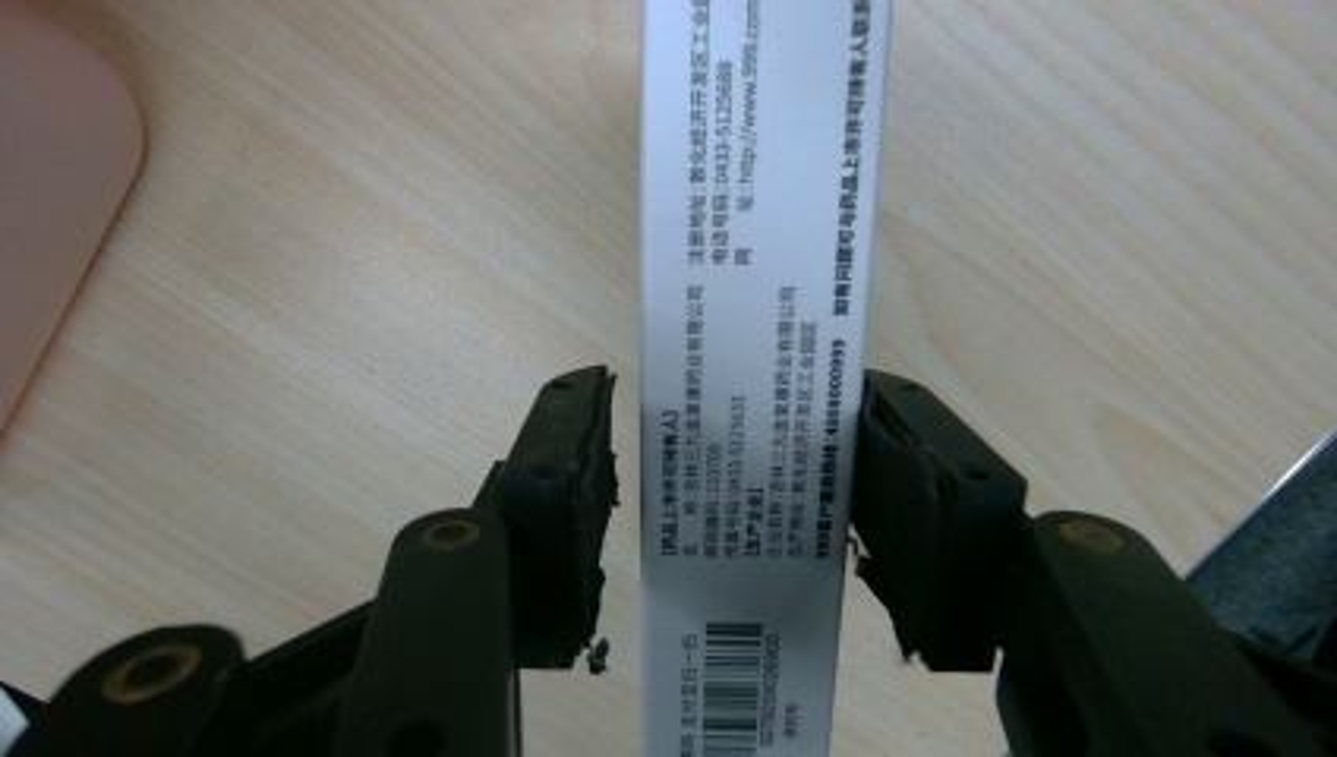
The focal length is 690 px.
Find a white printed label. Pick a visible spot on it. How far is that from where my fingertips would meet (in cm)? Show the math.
Where the fingertips would meet: at (721, 417), depth ≈ 11.2 cm
White printed label: at (764, 70), depth ≈ 6.5 cm
Ahead = object depth − fingertip depth = 6.5 − 11.2 = -4.7 cm
Right of the fingertips ≈ 0.0 cm
Down from the fingertips ≈ -3.6 cm
Straight-line distance = √(ahead² + right² + down²) = √((-4.7)² + 0.0² + (-3.6)²) = 5.9 cm
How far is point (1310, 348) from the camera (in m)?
0.18
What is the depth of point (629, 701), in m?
0.21
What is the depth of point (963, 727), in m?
0.21
